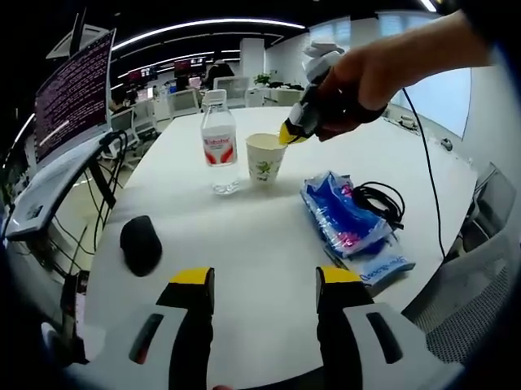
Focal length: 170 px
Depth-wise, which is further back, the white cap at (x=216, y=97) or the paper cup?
the paper cup

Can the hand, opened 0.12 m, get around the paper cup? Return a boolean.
True

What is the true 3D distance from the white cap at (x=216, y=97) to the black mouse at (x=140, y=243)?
I get 0.230 m.

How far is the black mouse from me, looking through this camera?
The depth is 0.182 m.

